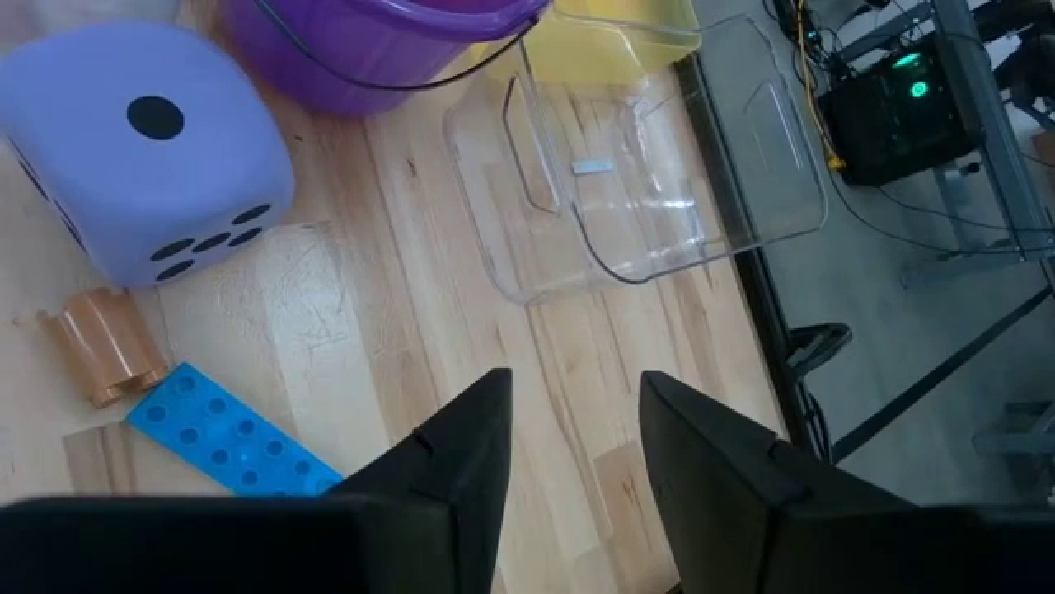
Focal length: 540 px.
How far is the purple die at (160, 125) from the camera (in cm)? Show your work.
True size: about 8.1 cm
Endpoints: (50, 199), (240, 72)
Apparent size = sqrt((240 - 50)^2 + (199 - 72)^2) = 229 px
Distance from the camera = focal length * true size / apparent size = 540 * 8.1 / 229 = 19.1 cm
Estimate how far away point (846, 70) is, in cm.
268.0
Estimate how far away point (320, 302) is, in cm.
29.1
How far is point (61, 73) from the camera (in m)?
0.181
